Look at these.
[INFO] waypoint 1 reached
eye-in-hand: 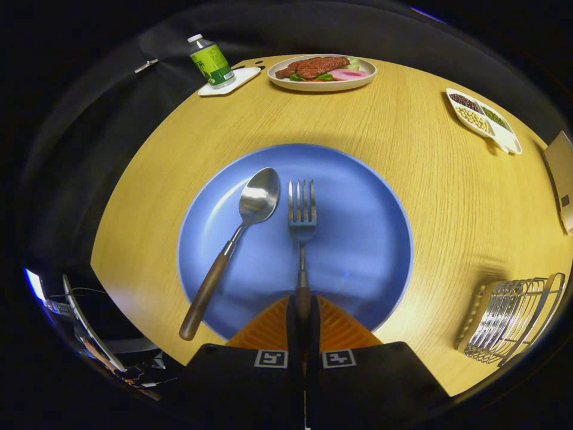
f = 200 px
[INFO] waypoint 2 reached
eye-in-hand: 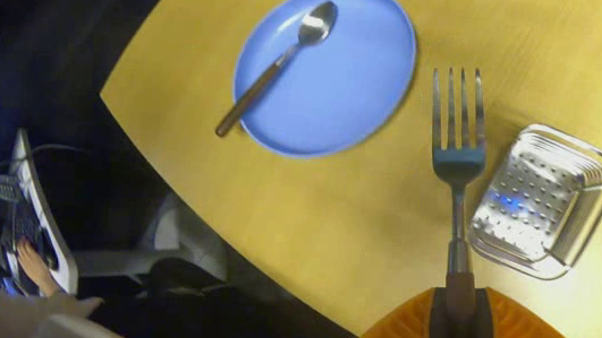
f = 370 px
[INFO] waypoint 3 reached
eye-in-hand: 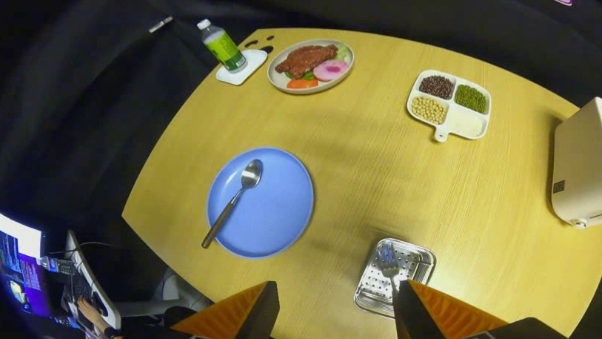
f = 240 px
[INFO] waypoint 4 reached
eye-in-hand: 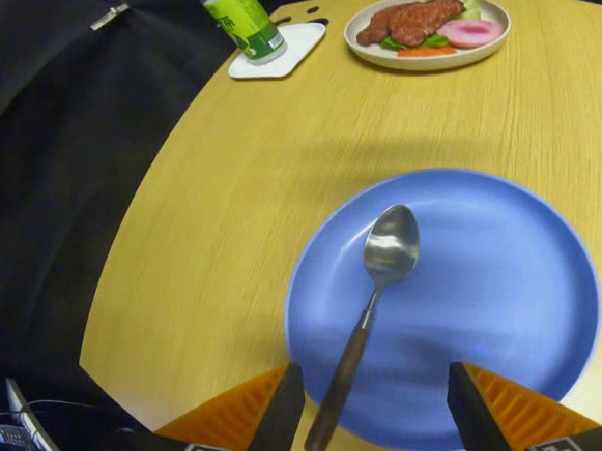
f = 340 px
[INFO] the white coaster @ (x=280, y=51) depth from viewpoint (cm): 44.0
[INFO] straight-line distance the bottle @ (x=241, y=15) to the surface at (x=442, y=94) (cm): 29.4
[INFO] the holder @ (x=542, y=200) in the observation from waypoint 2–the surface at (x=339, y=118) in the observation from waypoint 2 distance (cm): 20.5
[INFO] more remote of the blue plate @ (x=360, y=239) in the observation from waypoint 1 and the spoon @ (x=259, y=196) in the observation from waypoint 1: spoon
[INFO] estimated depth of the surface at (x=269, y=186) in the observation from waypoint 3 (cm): 42.4
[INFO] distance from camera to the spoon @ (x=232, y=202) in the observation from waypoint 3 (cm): 41.6
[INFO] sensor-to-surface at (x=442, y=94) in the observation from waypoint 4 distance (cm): 28.9
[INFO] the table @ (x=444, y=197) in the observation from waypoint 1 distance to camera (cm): 15.2
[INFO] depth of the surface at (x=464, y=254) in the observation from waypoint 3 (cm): 27.4
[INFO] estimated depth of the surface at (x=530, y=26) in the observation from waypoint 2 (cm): 28.5
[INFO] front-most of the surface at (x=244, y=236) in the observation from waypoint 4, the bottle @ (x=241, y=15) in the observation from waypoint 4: surface at (x=244, y=236) in the observation from waypoint 4
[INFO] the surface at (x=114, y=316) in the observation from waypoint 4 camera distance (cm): 35.6
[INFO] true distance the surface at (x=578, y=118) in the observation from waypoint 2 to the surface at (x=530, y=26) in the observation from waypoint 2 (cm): 12.0
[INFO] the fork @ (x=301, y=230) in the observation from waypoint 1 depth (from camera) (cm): 16.8
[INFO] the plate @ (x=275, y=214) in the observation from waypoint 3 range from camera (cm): 39.6
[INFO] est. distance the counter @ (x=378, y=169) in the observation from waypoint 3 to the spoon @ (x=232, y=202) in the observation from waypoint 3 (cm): 25.9
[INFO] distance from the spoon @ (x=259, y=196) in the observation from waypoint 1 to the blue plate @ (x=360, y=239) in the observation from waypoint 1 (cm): 10.1
